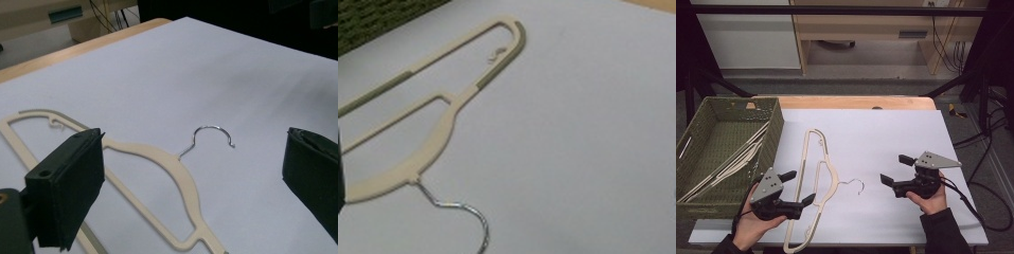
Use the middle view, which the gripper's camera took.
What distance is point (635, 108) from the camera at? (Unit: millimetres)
Its depth is about 316 mm.
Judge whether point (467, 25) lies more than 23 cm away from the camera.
yes
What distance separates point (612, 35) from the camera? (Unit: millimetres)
I'd estimate 400 mm.
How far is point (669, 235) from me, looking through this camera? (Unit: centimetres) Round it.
I'd estimate 23 cm.
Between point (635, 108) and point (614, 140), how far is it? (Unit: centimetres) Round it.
They're about 4 cm apart.
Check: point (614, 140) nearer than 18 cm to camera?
no
